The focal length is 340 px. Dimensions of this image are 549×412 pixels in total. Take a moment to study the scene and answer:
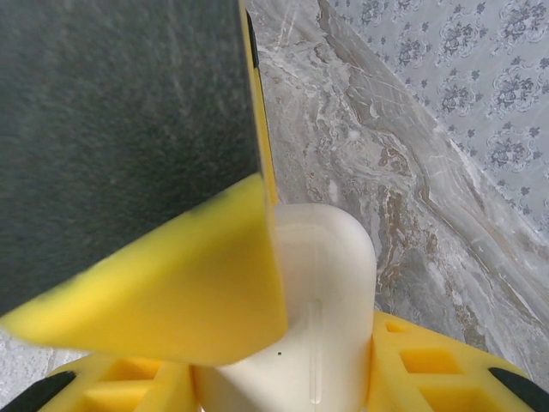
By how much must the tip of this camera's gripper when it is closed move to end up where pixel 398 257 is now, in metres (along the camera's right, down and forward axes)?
(0.143, 0.024, 0.298)

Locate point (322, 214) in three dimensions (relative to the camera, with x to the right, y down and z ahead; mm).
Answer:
(10, 2, 70)

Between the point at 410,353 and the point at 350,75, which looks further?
the point at 350,75

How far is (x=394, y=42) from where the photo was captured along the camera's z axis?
23.21 inches

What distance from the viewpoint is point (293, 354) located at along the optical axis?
6.6cm

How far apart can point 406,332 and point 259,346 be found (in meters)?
0.038

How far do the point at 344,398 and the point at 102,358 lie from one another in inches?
1.98

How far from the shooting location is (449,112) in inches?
21.49

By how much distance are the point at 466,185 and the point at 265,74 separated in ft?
1.108

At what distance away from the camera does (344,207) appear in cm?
41.0

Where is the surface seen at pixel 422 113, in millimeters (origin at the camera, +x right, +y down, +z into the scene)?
(241, -152, 547)

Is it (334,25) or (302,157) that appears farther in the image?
(334,25)

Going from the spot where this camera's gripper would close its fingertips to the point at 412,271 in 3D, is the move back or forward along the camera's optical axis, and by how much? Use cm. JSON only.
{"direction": "forward", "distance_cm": 29.2}

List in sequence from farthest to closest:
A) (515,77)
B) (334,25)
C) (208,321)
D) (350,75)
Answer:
(334,25)
(350,75)
(515,77)
(208,321)

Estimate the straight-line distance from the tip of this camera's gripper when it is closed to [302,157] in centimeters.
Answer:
35.6

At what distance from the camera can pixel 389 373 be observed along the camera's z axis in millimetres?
61

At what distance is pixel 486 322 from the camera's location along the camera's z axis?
375 millimetres

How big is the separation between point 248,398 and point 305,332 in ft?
0.062

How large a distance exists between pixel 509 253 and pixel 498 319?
10.2cm

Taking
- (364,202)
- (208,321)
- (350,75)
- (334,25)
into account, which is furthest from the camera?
(334,25)

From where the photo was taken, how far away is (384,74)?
58.0 centimetres

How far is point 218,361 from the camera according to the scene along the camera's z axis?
6.1 centimetres

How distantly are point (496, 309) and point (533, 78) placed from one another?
30.4 cm

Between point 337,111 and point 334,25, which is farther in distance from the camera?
point 334,25

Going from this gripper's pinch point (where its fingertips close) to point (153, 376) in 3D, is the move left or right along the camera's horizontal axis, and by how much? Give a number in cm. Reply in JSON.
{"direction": "left", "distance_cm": 2.7}

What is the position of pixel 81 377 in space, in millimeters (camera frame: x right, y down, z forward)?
(-36, 32, 62)

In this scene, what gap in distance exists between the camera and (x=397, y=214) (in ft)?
1.393
